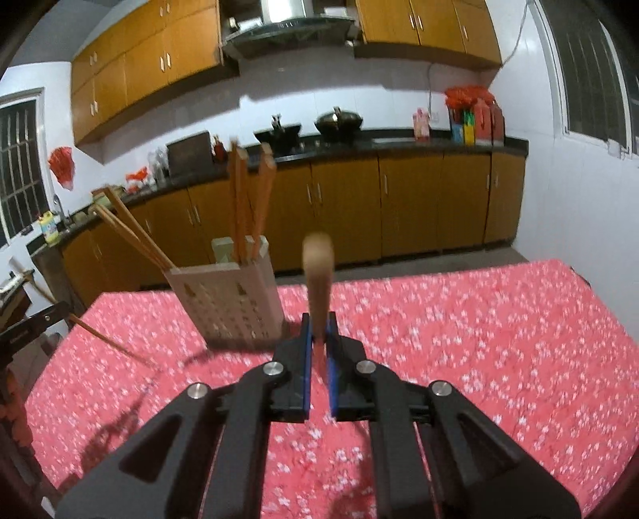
* **the point at (201, 292) distance from viewpoint:** 1 ft
* **viewer distance to the point at (474, 242):** 5 ft
* **farther target (the point at (150, 200), the point at (417, 456)):** the point at (150, 200)
